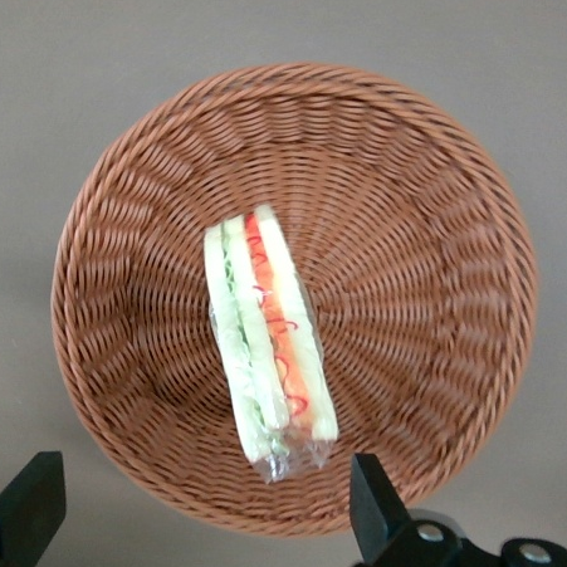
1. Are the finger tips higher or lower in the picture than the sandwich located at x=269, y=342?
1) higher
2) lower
2)
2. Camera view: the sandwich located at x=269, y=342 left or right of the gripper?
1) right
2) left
1)
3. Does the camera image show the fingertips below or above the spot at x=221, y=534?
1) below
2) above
2)
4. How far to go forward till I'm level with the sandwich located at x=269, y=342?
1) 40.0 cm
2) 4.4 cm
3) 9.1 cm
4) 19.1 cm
3)
